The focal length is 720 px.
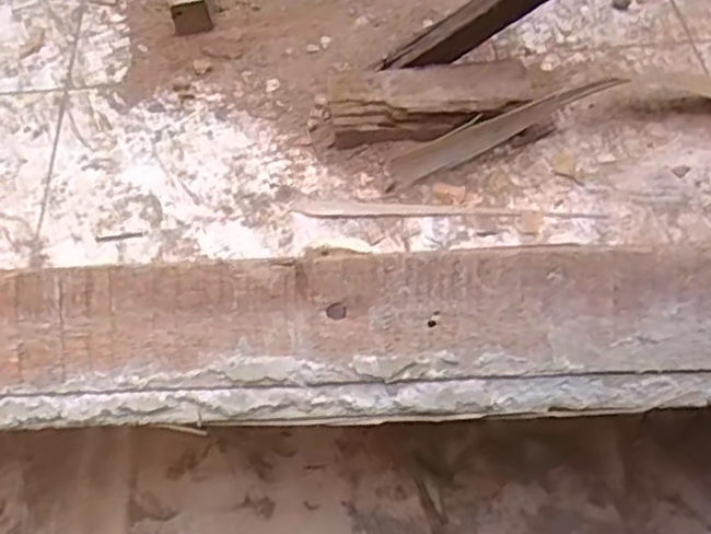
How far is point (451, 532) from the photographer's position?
0.60 meters

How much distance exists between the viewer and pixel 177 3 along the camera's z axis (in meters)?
0.90

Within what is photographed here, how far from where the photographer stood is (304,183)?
0.81 metres

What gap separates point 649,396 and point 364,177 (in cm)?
54.2

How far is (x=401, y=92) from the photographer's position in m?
0.80

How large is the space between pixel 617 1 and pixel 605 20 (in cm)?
4.5

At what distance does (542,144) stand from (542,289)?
56.4 centimetres

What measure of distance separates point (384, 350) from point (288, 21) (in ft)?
2.47

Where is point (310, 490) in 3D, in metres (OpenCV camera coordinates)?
(-0.040, 0.198, 0.635)

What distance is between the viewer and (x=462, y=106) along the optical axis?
0.79 metres

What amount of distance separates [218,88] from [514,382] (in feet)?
2.27

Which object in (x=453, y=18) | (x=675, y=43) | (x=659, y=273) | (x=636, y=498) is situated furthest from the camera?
(x=675, y=43)

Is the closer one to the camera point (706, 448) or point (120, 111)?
point (706, 448)

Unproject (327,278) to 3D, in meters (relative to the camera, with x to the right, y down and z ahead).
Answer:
(-0.012, 0.005, 0.296)

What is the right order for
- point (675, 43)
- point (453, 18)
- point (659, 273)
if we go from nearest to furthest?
point (659, 273), point (453, 18), point (675, 43)

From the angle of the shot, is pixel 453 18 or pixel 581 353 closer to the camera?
pixel 581 353

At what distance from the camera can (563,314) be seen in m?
0.29

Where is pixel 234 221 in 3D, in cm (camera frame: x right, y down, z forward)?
(-13.1, -4.9, 77.9)

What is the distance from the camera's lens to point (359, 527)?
0.61 m

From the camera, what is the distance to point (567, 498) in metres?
0.62

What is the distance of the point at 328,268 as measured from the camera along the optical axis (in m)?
0.30

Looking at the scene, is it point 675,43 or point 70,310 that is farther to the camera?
point 675,43

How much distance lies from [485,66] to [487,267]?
0.56 m
